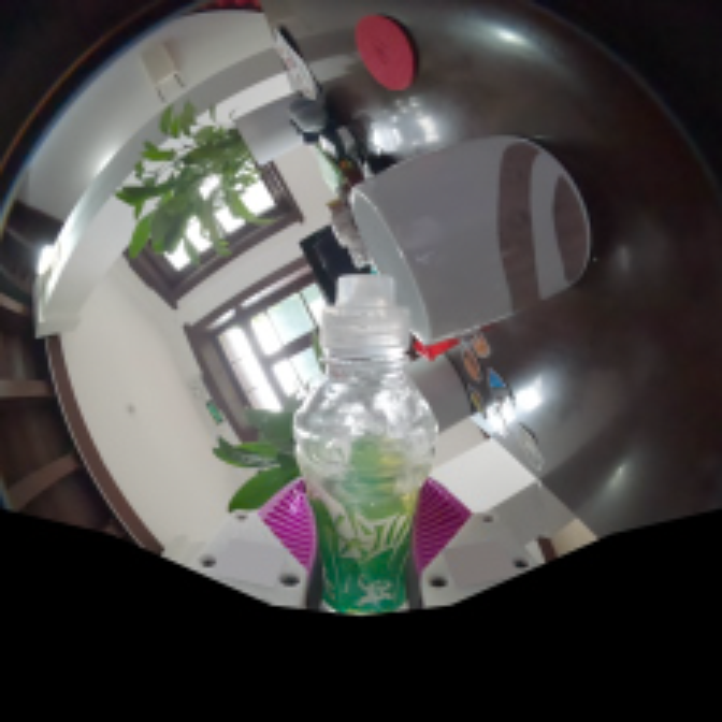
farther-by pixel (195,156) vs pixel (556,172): 33 cm.
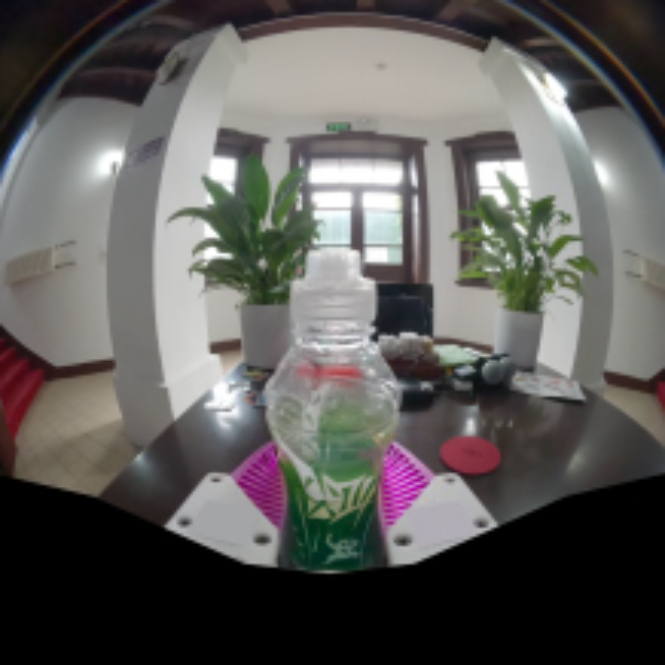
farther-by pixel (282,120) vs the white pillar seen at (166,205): 197 cm.
